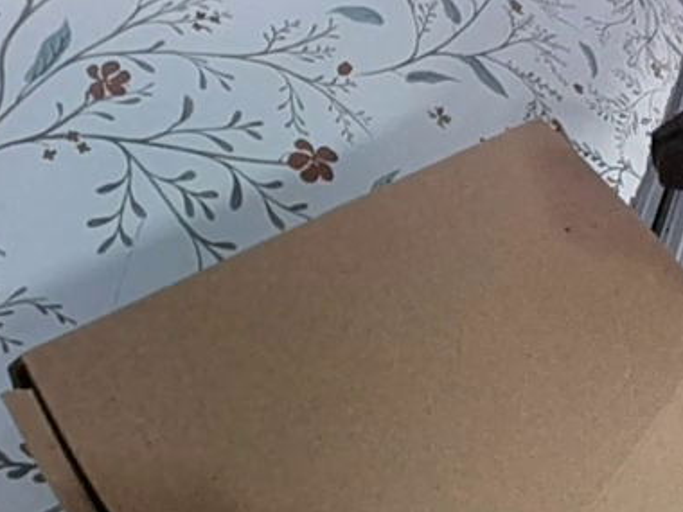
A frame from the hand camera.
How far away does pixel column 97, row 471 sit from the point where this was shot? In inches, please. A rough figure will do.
4 inches
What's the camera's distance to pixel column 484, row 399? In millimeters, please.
124 millimeters
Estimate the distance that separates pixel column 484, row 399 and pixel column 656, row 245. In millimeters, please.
90 millimeters
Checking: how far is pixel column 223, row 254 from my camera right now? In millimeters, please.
180 millimeters
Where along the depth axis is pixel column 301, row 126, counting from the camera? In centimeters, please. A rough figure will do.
21 centimeters
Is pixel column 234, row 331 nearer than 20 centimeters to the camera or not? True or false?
true
